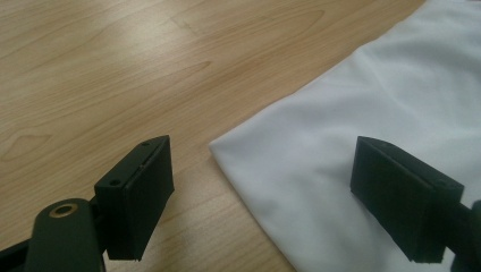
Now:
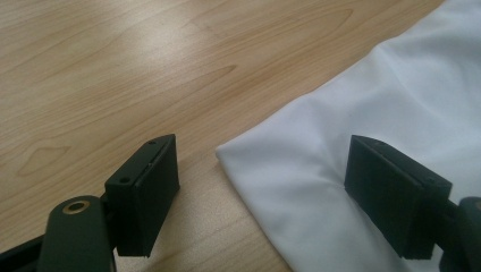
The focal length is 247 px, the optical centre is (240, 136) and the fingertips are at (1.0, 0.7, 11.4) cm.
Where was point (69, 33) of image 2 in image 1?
[52, 27]
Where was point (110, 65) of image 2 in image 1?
[91, 59]
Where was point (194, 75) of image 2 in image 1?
[171, 70]
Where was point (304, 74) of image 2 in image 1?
[274, 70]
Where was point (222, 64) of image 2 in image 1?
[198, 60]
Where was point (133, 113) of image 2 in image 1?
[112, 105]
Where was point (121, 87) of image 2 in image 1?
[102, 80]
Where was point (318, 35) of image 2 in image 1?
[290, 34]
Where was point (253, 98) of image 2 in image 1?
[225, 92]
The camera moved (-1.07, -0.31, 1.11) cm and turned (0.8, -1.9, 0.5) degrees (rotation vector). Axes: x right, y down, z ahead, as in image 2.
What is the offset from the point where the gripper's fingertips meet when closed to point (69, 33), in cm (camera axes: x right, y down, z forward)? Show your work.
Match in image 1: (52, 27)
Lens distortion: small
Corrected for the turn = (52, 27) rotated by (-0.8, 1.9, -0.5) degrees = (65, 35)
Shift in x = 65 - 69 = -4 px, too small to triangulate
Depth by eye ≈ 15.0 cm
Right of the camera = (x - centre x) × depth / focal length = (69 - 240) × 15.0 / 247 = -10.4 cm
Down from the camera = (y - centre y) × depth / focal length = (33 - 136) × 15.0 / 247 = -6.3 cm
From the fingertips = (right, down, depth) - fingertips = (-10.4, -6.3, 15.0) - (1.0, 0.7, 11.4) = (-11.4, -7.0, 3.6) cm
Between the fingers? no
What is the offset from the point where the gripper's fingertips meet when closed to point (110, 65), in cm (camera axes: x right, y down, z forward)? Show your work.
Match in image 1: (91, 59)
Lens distortion: small
Corrected for the turn = (91, 59) rotated by (-0.8, 1.9, -0.5) degrees = (102, 65)
Shift in x = 102 - 110 = -8 px, too small to triangulate
Depth by eye ≈ 13.7 cm
Right of the camera = (x - centre x) × depth / focal length = (110 - 240) × 13.7 / 247 = -7.2 cm
Down from the camera = (y - centre y) × depth / focal length = (65 - 136) × 13.7 / 247 = -3.9 cm
From the fingertips = (right, down, depth) - fingertips = (-7.2, -3.9, 13.7) - (1.0, 0.7, 11.4) = (-8.2, -4.6, 2.3) cm
Between the fingers? no
